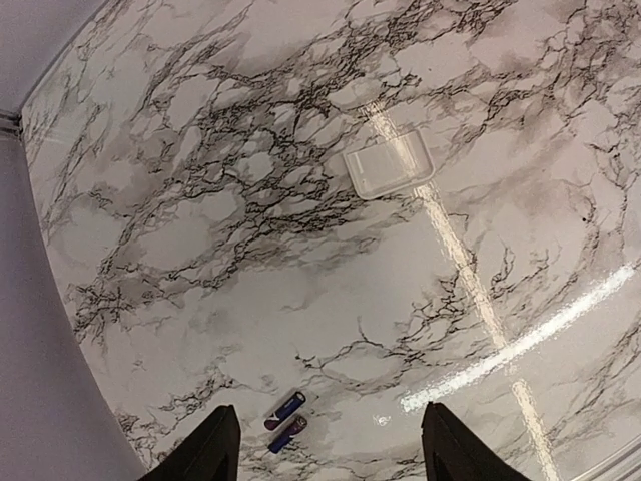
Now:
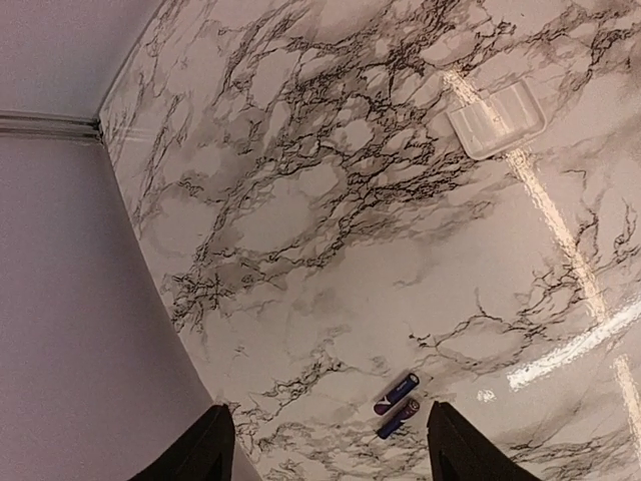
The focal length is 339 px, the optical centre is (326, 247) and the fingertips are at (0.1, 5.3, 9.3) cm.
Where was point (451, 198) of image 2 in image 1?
[339, 233]
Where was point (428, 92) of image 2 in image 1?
[329, 133]
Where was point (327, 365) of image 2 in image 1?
[220, 381]
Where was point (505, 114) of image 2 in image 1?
[396, 160]
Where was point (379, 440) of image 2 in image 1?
[271, 454]
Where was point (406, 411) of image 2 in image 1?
[294, 427]
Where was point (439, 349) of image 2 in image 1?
[323, 370]
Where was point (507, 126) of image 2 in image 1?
[397, 171]
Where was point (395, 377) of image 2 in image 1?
[284, 395]
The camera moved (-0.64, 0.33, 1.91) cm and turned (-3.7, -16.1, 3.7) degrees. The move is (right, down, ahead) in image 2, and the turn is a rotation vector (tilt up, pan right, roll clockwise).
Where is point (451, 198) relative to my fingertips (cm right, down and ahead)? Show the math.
Match in image 1: (339, 233)
Lens distortion: too large to triangulate
Depth ≈ 20.3 cm
Right of the camera ≈ 7.9 cm
Down from the camera ≈ -3.1 cm
From the fingertips = (right, down, depth) - fingertips = (7.9, -3.1, 20.3) - (0.1, 5.3, 9.3) = (7.8, -8.4, 11.0) cm
Would closing now pinch that exact spot? no
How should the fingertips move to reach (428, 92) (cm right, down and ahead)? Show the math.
Match in image 1: (329, 133)
Lens distortion: too large to triangulate
Depth ≈ 20.0 cm
Right of the camera ≈ 6.7 cm
Down from the camera ≈ -10.2 cm
From the fingertips = (right, down, depth) - fingertips = (6.7, -10.2, 20.0) - (0.1, 5.3, 9.3) = (6.6, -15.5, 10.7) cm
Would closing now pinch that exact spot? no
